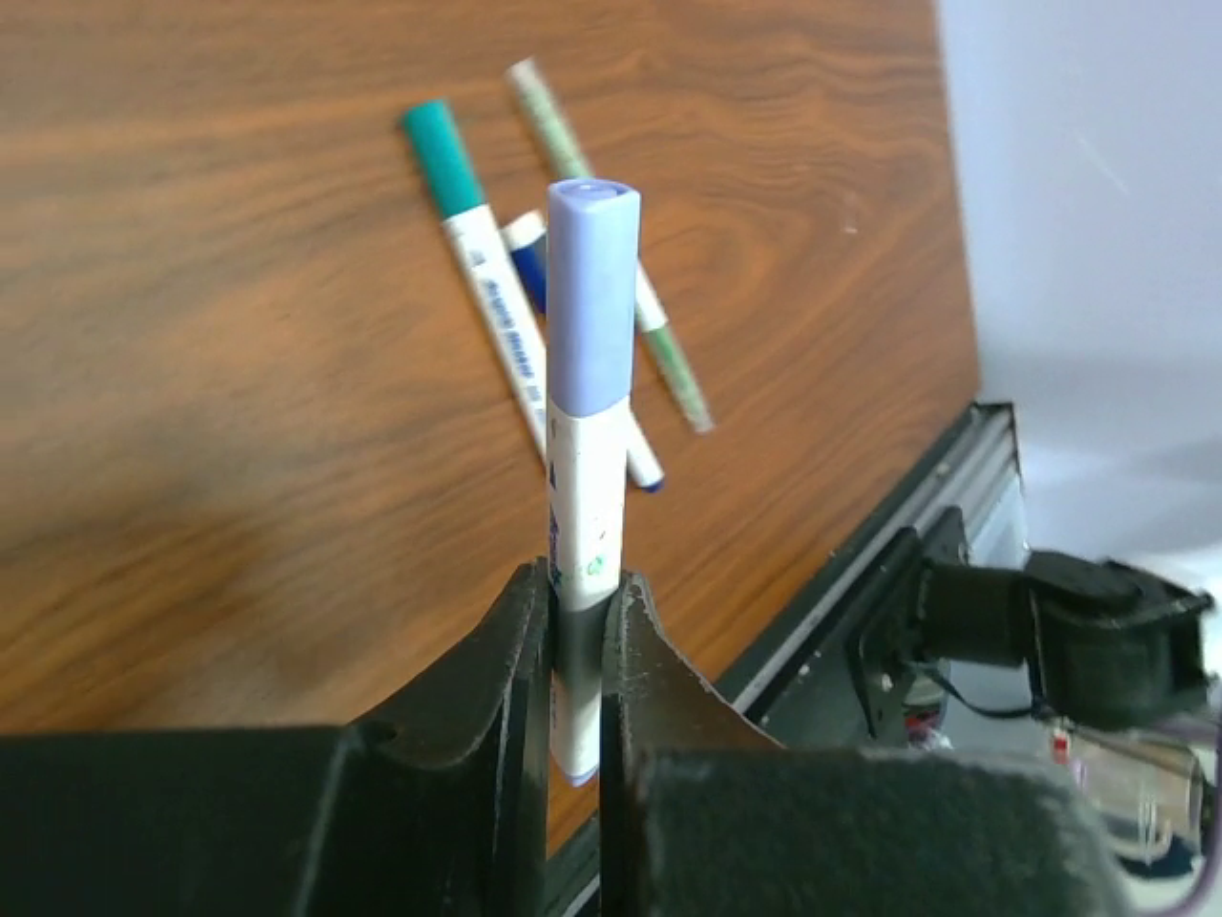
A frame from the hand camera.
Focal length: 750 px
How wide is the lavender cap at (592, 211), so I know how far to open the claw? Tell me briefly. Best guess: 12 mm.
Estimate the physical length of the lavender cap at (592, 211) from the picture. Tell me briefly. Probably 32 mm.
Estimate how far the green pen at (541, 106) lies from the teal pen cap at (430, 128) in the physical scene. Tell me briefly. ~49 mm
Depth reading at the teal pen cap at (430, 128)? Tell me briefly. About 208 mm.
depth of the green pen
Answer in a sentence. That's 242 mm.
